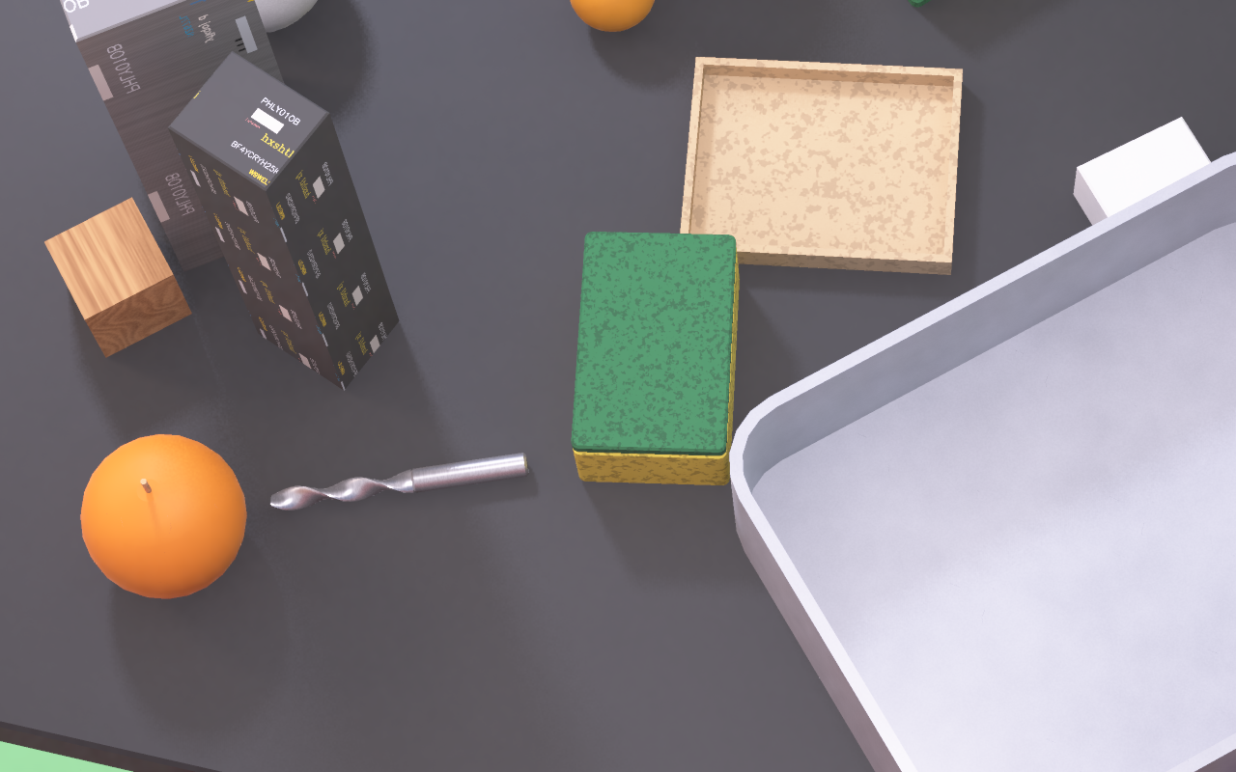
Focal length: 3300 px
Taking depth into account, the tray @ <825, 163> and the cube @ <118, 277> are 1 foot apart.
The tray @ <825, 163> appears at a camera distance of 5 feet.
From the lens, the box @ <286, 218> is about 4 feet away.
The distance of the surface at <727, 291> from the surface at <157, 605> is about 1 foot.
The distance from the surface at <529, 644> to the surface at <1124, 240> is 1 foot.
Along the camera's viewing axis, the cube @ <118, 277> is 4 feet out.
